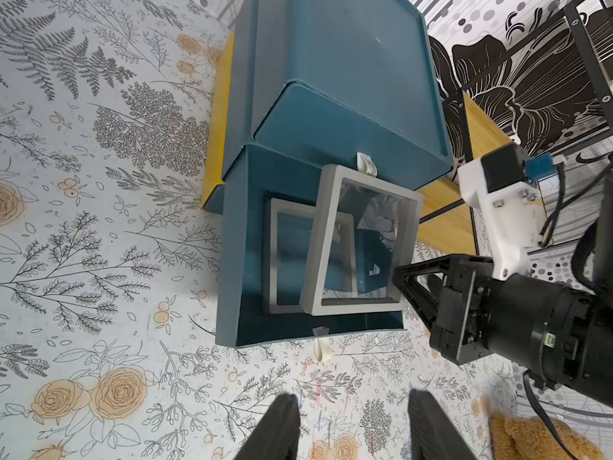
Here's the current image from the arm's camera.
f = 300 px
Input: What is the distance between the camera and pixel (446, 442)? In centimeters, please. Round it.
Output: About 7 centimeters
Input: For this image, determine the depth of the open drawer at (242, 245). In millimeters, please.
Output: About 248 millimeters
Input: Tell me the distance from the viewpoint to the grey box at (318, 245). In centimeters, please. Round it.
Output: About 23 centimeters
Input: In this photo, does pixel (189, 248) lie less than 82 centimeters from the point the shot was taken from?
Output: Yes
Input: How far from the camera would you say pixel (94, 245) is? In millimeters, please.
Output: About 314 millimeters
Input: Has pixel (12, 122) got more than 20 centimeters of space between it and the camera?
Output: Yes
